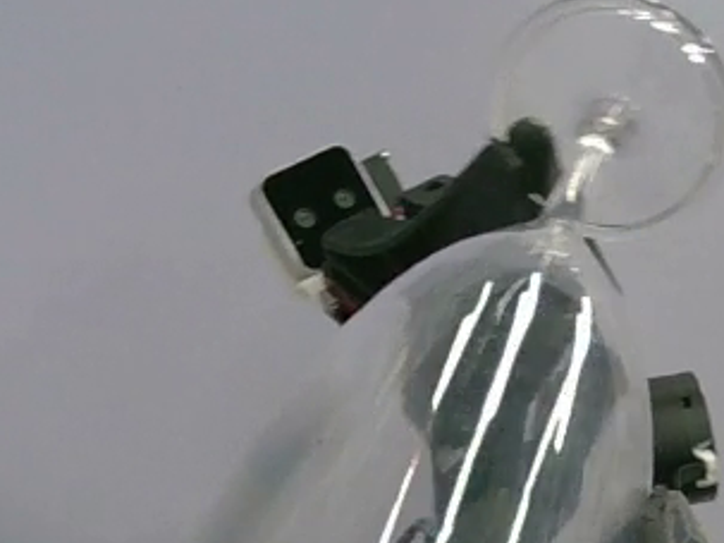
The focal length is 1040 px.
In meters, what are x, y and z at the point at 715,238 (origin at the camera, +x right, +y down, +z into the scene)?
(0.267, -0.028, 0.759)

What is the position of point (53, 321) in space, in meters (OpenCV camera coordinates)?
(-0.212, 0.039, 0.808)

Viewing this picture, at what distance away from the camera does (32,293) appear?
2.638 ft

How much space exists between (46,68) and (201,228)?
138 millimetres

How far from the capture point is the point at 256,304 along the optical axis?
30.98 inches

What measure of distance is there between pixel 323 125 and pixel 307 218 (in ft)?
1.101

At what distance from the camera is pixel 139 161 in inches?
30.33

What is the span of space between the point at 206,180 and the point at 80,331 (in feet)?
0.482

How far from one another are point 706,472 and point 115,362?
51.5 cm

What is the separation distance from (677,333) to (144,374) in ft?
1.312

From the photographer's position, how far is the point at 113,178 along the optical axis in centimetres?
77.6

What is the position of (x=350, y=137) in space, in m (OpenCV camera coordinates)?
(-0.004, -0.091, 0.749)

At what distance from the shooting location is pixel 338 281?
1.302 feet

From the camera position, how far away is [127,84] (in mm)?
758

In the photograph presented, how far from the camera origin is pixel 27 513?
33.37 inches

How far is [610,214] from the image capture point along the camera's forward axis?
0.306m

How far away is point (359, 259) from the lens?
374mm
